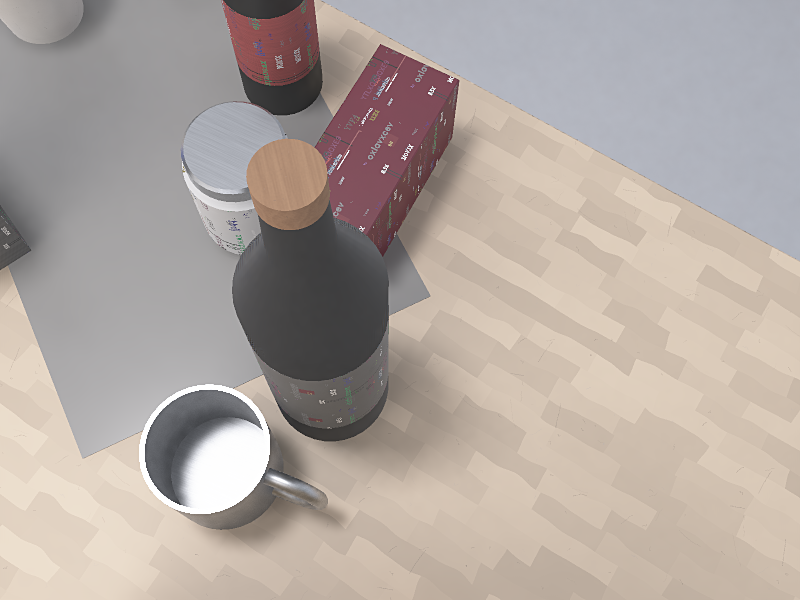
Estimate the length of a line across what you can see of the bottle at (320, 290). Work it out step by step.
Real size ≈ 7.4 cm
Edges: (232, 290), (388, 290)
Size in pixels = 388 - 232 = 156 px
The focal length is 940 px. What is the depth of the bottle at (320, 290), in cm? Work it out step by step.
Depth = focal length × real size / size in pixels = 940 × 7.4 / 156 = 44.6 cm
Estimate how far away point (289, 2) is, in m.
0.589
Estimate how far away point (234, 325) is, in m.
0.645
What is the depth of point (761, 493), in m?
0.611
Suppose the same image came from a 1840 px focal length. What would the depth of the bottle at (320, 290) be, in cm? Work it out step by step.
Depth = focal length × real size / size in pixels = 1840 × 7.4 / 156 = 87.3 cm
